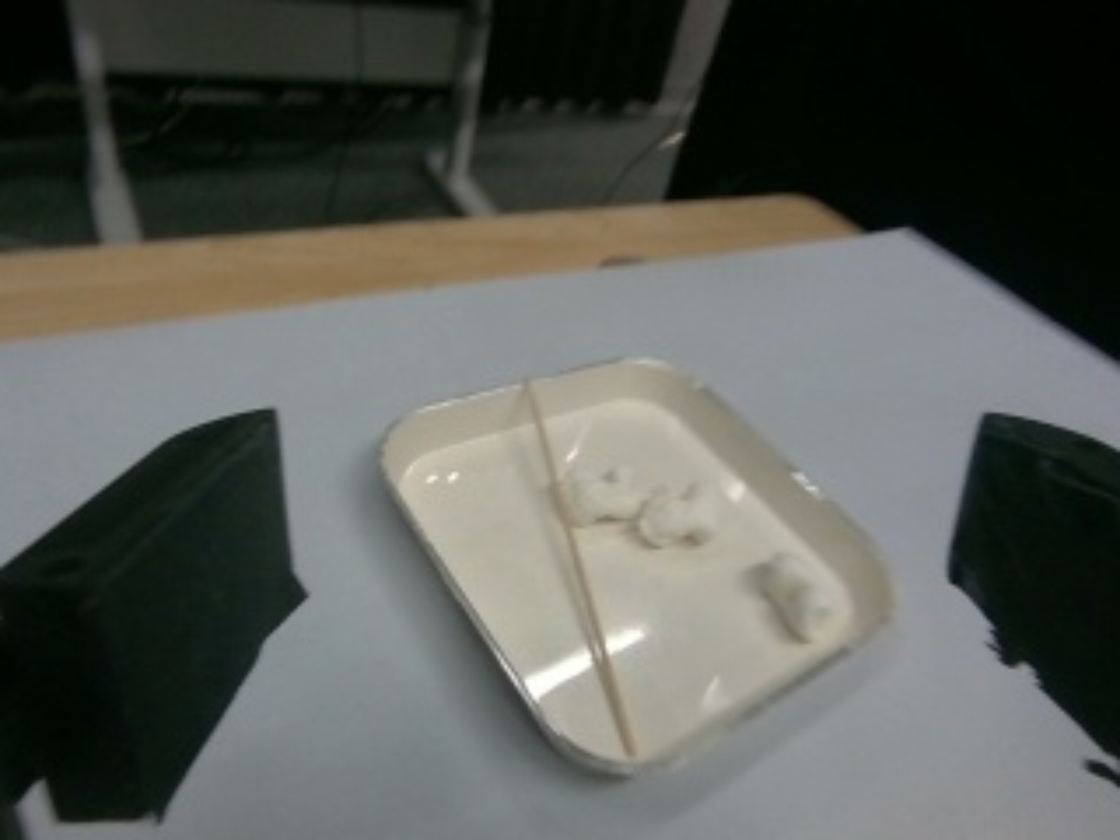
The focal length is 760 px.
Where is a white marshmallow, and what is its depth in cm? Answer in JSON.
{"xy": [680, 516], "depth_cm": 27.8}
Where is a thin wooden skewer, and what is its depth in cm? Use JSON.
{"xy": [547, 449], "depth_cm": 30.4}
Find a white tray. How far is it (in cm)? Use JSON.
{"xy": [705, 652], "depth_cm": 25.0}
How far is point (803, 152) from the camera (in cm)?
110.3
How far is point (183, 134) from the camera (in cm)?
174.9
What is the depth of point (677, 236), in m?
0.528
